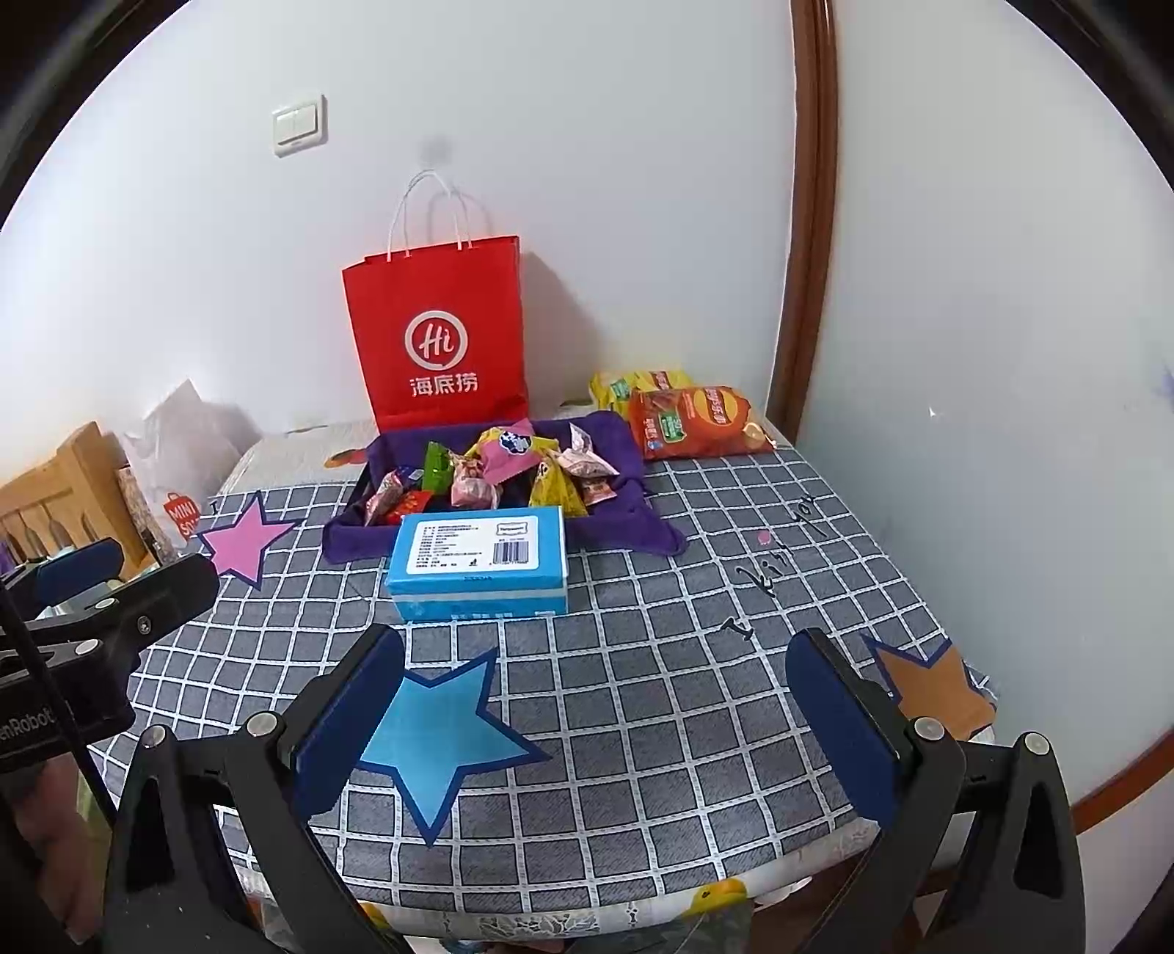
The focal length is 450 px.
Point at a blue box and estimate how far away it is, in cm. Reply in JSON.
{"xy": [462, 564], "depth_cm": 36.4}
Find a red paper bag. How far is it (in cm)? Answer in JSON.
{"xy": [438, 312], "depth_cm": 51.0}
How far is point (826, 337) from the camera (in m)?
0.665
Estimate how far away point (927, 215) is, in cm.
37.8
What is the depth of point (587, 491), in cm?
51.4
